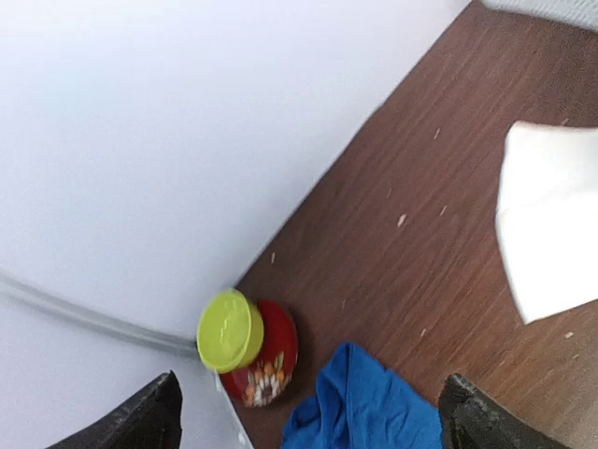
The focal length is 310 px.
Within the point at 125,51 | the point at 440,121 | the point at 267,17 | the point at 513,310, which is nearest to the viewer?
the point at 513,310

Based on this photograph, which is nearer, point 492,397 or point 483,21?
point 492,397

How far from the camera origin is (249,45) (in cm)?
34.8

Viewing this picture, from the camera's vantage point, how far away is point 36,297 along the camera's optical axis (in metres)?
0.334

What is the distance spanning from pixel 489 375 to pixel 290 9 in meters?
0.482

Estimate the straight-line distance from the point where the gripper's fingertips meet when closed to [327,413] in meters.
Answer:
0.237

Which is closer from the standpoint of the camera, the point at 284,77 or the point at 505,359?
the point at 505,359

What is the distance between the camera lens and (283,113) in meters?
0.424

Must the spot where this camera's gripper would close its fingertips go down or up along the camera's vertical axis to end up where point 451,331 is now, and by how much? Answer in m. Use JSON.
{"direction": "down", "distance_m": 0.044}

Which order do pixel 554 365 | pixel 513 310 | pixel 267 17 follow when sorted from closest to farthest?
pixel 554 365 → pixel 513 310 → pixel 267 17

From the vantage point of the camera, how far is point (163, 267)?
1.464 ft

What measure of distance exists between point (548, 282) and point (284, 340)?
1.027 ft

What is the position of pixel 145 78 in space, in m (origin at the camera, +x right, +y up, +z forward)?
(-0.191, 0.184, 0.306)

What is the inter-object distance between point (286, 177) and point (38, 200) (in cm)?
36.2

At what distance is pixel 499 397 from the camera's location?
0.225m

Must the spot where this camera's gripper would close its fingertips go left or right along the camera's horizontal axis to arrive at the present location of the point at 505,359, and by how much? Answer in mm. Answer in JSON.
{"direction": "right", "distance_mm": 183}

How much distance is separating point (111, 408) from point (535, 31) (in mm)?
832

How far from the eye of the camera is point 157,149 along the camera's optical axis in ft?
1.177

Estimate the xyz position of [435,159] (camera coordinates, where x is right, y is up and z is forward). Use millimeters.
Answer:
(165, 96, 374)

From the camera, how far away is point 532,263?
0.832 feet

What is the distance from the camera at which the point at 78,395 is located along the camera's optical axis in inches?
11.54

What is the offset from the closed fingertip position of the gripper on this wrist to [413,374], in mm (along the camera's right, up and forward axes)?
(107, -89, 193)

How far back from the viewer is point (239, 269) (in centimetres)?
52.4

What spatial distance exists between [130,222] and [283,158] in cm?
24.1

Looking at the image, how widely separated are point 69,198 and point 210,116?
0.215 metres

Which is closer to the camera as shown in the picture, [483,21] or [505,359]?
[505,359]

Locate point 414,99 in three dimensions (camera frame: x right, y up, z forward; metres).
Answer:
(0.166, 0.209, 0.438)
